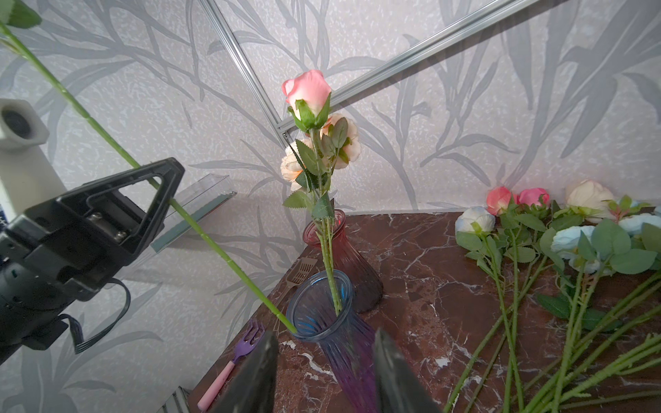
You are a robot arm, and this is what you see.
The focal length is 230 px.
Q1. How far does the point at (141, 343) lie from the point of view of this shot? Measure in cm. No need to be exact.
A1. Roughly 61cm from the viewpoint.

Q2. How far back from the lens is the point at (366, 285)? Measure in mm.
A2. It's about 511mm away.

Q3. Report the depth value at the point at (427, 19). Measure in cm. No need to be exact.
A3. Roughly 47cm from the viewpoint.

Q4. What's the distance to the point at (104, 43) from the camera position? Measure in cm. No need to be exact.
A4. Approximately 58cm.

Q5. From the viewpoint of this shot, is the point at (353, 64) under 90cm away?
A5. Yes.

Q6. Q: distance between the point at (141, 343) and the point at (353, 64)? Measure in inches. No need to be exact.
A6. Just about 35in.

